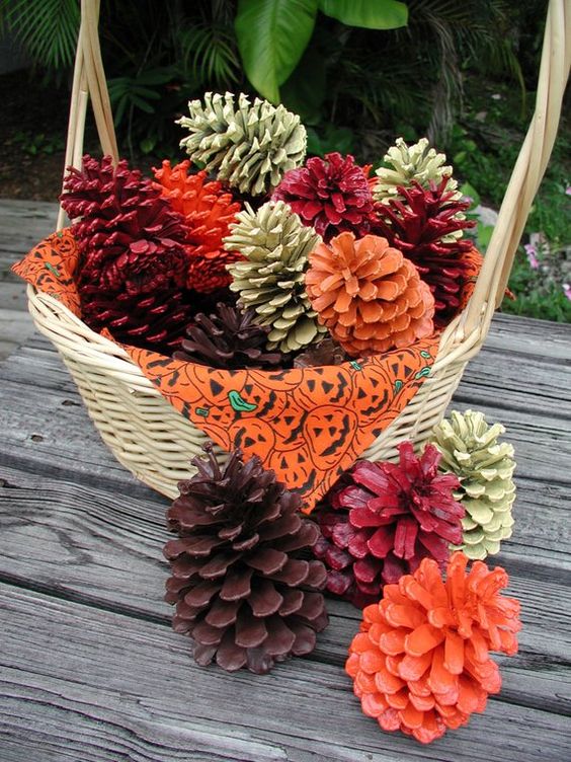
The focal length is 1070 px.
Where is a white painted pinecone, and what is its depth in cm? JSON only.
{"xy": [275, 274], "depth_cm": 68.1}
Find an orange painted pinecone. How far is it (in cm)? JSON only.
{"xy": [432, 648], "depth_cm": 56.0}
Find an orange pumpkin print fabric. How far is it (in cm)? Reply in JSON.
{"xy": [272, 401], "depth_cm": 61.3}
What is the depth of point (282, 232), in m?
0.675
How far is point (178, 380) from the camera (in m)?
0.616
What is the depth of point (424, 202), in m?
0.700
